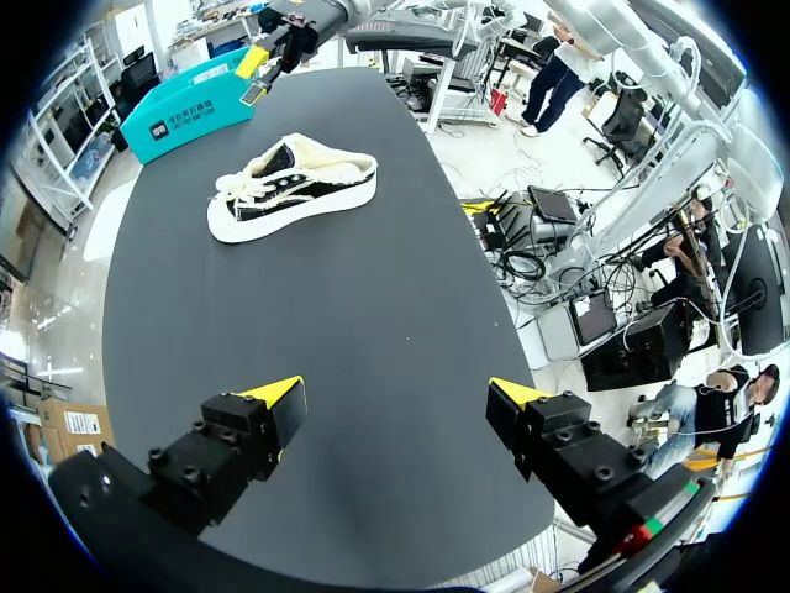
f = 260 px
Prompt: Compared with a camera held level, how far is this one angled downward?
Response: 70 degrees.

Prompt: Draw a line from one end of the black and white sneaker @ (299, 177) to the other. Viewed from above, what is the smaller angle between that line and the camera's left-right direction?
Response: 23 degrees.

